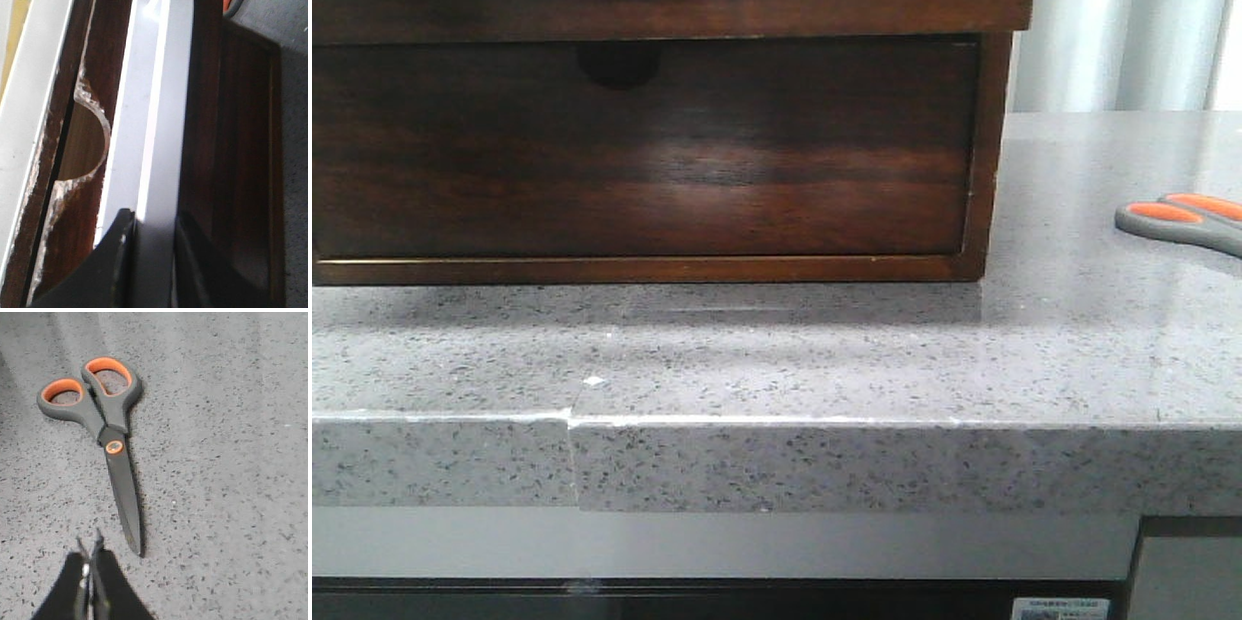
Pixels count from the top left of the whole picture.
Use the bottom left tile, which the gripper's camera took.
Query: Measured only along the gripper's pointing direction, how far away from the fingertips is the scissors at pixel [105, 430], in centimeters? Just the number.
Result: 18.4
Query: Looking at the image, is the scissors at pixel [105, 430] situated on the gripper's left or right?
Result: right
